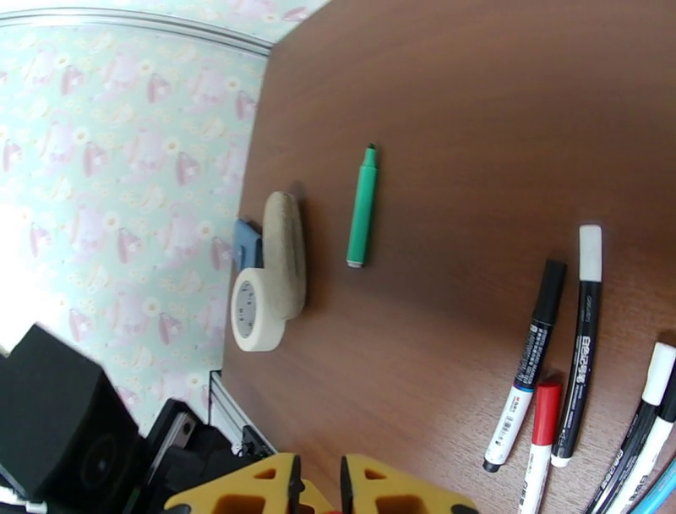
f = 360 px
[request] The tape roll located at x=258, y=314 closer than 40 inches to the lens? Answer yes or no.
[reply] Yes
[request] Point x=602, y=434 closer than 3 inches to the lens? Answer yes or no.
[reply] No
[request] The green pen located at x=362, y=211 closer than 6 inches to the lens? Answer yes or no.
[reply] No
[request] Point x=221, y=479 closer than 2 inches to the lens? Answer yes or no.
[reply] No
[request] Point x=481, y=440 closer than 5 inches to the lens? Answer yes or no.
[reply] No
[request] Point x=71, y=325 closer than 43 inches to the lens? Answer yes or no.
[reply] Yes
